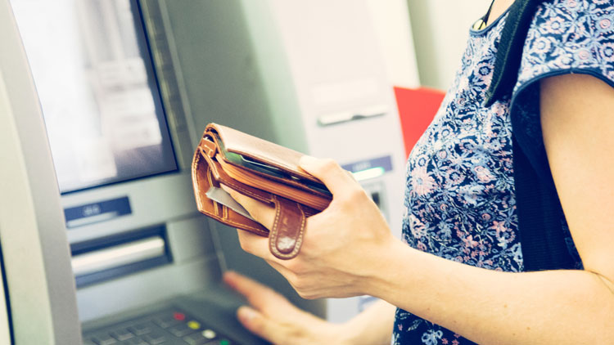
The real-world width of the brown leather wallet at [259, 184] is close to 115 mm.
Along the camera's viewing axis, the brown leather wallet at [259, 184] is 711 mm out.
